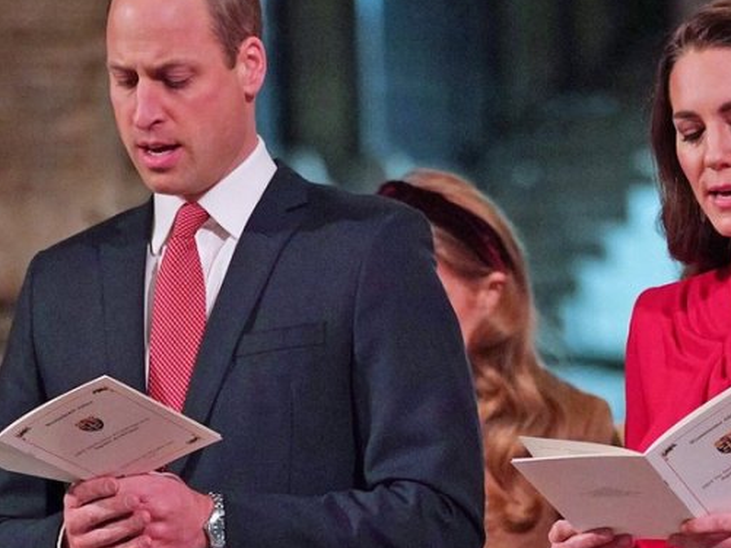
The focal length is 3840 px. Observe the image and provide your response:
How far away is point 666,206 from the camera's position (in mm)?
5731

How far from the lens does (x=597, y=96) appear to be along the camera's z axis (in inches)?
545

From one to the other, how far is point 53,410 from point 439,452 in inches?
26.6

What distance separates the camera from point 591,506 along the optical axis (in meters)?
4.84

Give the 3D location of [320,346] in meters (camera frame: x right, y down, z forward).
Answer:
(-0.06, 0.09, 4.98)

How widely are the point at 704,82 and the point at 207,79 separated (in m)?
0.71

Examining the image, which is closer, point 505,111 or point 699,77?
point 699,77

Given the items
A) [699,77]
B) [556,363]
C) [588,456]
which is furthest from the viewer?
[556,363]

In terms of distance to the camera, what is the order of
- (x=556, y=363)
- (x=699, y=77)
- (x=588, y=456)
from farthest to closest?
(x=556, y=363)
(x=699, y=77)
(x=588, y=456)

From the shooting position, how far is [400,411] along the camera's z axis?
16.2 ft

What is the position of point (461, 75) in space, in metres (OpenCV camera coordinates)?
(0.34, -0.71, 13.72)

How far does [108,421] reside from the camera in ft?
14.8

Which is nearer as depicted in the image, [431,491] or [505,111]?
[431,491]

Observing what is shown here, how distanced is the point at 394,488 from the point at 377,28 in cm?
893

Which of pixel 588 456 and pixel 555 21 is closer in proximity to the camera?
pixel 588 456

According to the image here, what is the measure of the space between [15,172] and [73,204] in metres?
0.24

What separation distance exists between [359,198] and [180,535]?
0.83m

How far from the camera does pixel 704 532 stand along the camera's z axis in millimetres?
4745

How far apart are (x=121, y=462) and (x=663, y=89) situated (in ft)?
4.30

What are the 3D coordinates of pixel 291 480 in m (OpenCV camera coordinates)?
(-0.10, 0.27, 4.93)

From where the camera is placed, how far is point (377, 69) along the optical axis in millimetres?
13707

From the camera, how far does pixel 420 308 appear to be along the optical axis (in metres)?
5.10

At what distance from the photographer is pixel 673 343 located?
18.1 ft
